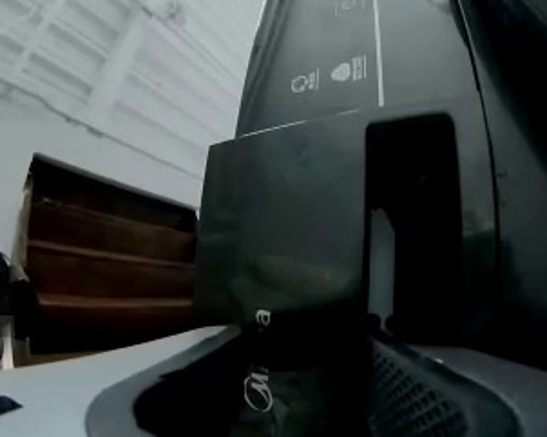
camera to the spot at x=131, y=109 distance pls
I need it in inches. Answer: 71.2 in
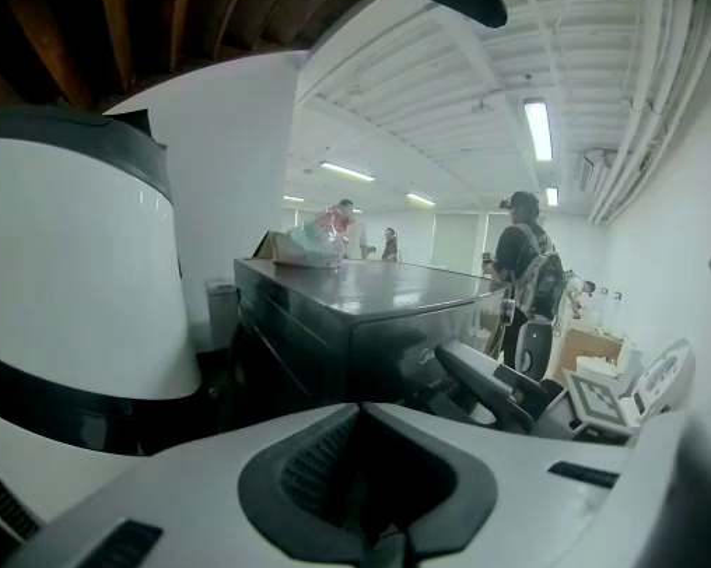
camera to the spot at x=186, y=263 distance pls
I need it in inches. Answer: 49.6 in
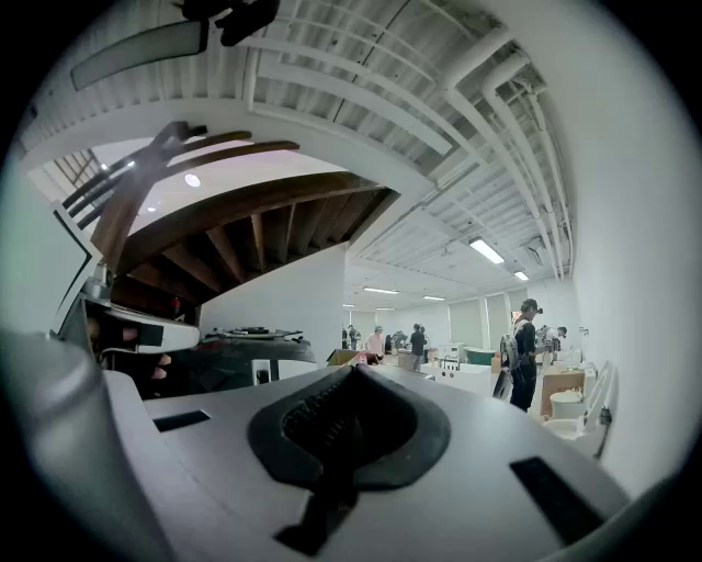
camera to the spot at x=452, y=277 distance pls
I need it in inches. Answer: 168.1 in
